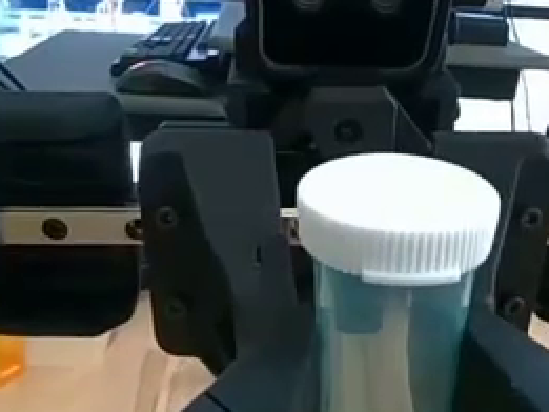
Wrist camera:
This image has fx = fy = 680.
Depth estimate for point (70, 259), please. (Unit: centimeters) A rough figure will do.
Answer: 18 centimeters
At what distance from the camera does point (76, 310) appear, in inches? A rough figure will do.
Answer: 7 inches
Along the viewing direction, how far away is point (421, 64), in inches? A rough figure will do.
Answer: 7 inches
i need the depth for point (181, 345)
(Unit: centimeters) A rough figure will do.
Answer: 16 centimeters
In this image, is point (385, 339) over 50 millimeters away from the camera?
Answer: Yes
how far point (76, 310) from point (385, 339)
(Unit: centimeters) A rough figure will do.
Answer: 12 centimeters
